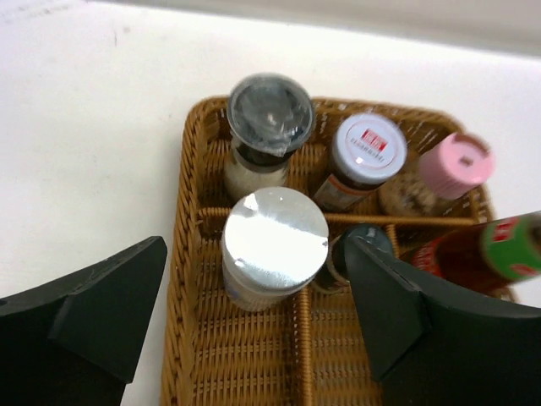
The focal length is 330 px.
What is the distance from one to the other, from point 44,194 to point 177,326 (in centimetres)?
20.3

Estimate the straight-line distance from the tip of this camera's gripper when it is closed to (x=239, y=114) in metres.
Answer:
0.112

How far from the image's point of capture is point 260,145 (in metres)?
0.222

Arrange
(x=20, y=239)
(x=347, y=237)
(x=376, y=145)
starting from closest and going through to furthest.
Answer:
(x=347, y=237) < (x=376, y=145) < (x=20, y=239)

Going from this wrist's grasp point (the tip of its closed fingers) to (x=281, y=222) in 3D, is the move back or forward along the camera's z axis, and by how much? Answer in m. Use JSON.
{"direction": "forward", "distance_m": 0.030}

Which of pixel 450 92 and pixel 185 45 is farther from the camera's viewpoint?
pixel 450 92

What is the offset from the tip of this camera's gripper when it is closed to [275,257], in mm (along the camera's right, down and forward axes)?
(11, 9, 23)

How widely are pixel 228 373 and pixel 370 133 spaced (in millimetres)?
239

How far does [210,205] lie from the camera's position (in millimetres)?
337

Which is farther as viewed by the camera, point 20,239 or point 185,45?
point 185,45

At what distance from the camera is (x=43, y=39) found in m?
0.397

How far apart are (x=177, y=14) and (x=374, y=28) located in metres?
0.288

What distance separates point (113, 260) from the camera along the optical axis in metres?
0.110

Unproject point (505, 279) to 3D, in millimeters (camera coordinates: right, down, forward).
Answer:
(159, 47, 214)

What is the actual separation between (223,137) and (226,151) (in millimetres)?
16

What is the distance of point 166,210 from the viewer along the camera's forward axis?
0.338 meters

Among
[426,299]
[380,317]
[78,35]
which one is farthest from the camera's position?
[78,35]

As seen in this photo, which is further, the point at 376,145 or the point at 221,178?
the point at 221,178

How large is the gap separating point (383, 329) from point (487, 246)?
157mm

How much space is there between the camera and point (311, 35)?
458 mm

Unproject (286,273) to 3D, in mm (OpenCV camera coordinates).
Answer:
(12, 34, 171)

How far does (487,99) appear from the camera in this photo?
45.6 centimetres

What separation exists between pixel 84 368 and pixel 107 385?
17 mm

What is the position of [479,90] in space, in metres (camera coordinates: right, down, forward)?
(0.305, -0.167, 0.462)

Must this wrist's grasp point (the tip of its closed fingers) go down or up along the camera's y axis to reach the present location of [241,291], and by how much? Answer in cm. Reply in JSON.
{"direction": "down", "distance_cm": 3.5}

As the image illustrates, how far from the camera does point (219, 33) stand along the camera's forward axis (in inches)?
17.19

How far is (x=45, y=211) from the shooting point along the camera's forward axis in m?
0.322
